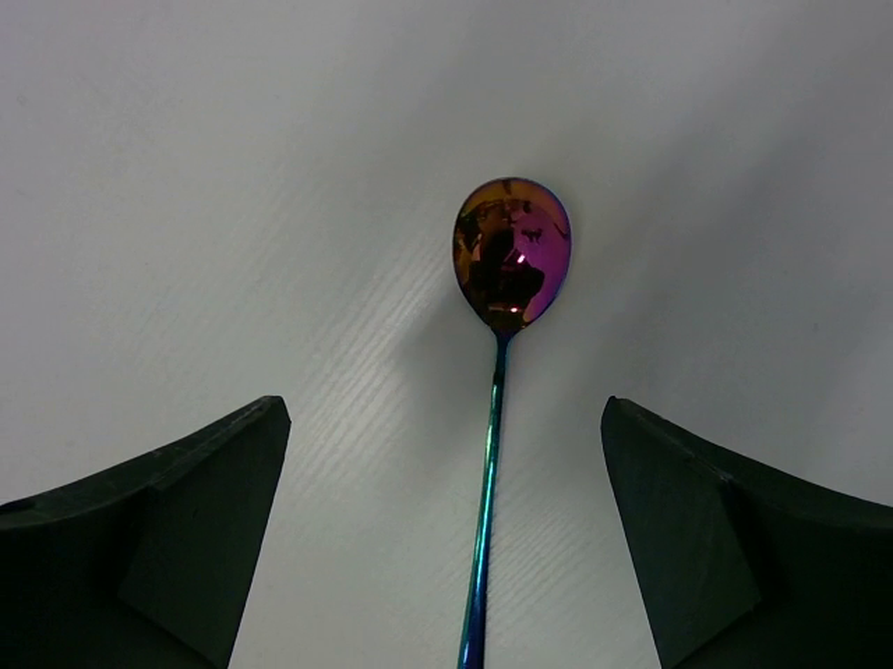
Left or right: which way must the jaws travel to line up with the rainbow spoon @ [508, 257]?
Right.
How far must I push the gripper forward so the fingertips line up with the rainbow spoon @ [508, 257]? Answer in centimetres.
4.7 centimetres.
